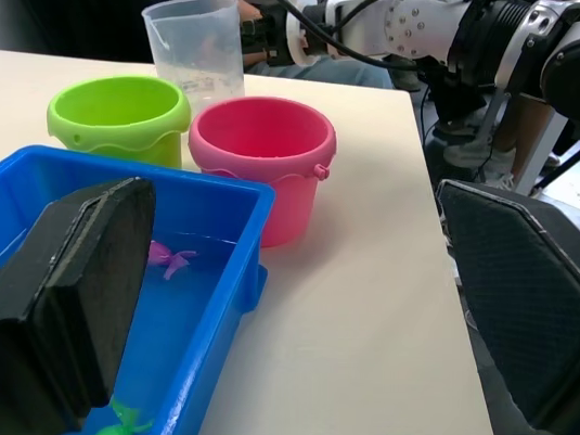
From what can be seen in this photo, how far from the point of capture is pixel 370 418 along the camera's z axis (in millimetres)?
236

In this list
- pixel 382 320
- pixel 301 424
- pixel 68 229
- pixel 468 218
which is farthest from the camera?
pixel 382 320

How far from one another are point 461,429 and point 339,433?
67 mm

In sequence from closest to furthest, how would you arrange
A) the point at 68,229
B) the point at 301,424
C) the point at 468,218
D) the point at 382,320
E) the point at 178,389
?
the point at 68,229 < the point at 468,218 < the point at 178,389 < the point at 301,424 < the point at 382,320

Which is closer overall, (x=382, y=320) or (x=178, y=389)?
(x=178, y=389)

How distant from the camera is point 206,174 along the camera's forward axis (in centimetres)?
28.4

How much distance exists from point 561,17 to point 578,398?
0.30m

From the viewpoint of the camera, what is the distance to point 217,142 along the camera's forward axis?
0.34 m

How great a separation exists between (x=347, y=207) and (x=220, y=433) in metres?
0.22

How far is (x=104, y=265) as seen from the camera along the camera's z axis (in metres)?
0.06

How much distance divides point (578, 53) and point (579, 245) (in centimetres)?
26.3

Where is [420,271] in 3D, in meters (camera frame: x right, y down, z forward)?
(0.100, 0.042, 0.334)

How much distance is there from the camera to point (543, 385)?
0.220 feet

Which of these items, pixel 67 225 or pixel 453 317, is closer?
pixel 67 225

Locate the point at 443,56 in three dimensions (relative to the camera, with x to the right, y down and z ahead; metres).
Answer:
(0.125, -0.131, 0.349)

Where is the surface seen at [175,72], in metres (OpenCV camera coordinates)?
(-0.116, -0.145, 0.417)

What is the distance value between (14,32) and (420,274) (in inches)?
34.97

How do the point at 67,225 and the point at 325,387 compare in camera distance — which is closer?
the point at 67,225

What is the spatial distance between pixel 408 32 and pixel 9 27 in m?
0.81

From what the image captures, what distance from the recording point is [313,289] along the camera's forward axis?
12.22 inches

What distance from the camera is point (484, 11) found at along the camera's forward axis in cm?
31.6

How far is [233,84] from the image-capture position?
0.42m

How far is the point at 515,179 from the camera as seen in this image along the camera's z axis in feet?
4.19
